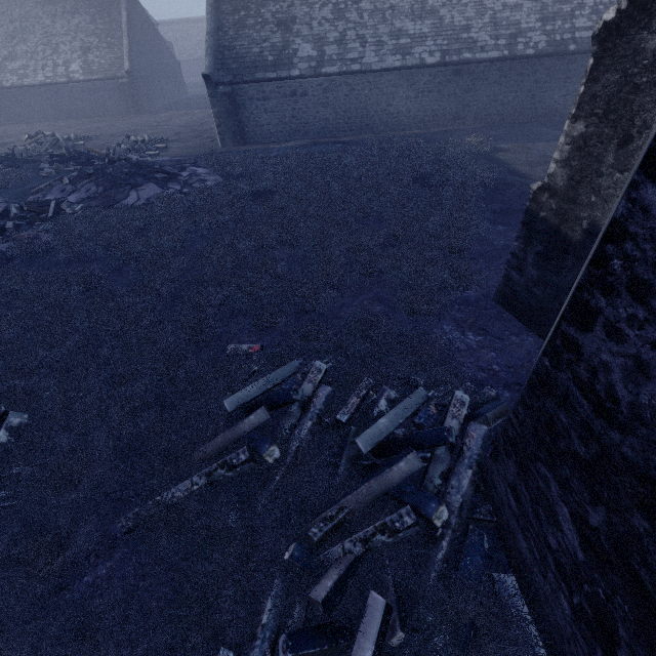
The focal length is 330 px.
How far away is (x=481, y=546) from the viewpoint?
3.35 metres

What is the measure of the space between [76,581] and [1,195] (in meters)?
18.0

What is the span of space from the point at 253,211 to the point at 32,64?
119 ft

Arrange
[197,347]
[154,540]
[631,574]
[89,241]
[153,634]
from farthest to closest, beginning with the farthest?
1. [89,241]
2. [197,347]
3. [154,540]
4. [153,634]
5. [631,574]

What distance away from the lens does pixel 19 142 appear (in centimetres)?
2377

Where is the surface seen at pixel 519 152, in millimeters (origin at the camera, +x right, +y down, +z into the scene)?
(8077, -7428, 13859)

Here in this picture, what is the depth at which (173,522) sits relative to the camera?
3.55 metres

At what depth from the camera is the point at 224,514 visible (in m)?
3.61

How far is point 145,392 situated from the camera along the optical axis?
193 inches

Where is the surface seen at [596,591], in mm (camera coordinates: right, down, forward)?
(1748, 1721, 2139)

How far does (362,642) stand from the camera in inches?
108

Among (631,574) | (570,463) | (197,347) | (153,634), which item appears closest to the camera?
(631,574)

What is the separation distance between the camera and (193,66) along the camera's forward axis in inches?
2552

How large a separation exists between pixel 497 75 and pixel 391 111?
215 inches

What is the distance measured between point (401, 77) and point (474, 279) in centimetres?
1546

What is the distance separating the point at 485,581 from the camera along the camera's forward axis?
303cm

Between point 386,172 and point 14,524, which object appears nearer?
point 14,524

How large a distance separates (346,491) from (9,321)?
747 centimetres

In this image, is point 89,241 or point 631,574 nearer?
point 631,574

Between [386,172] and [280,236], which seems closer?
[280,236]

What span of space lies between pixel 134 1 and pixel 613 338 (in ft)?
153

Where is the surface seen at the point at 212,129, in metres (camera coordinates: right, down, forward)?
(-7.91, -13.61, 22.50)

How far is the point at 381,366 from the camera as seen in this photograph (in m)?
5.07
